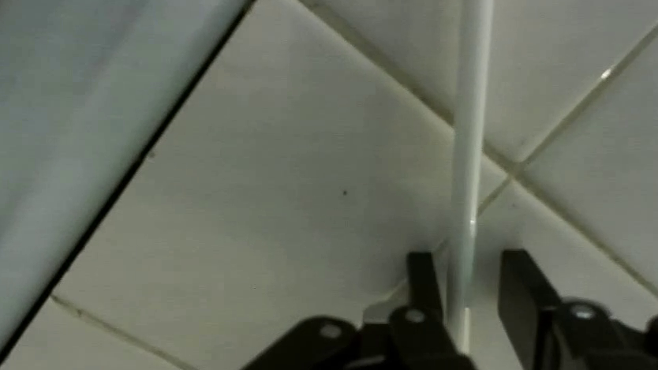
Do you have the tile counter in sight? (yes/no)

Yes.

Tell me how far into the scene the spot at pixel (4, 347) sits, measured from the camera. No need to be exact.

18 centimetres.

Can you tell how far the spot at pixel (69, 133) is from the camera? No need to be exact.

15 centimetres.

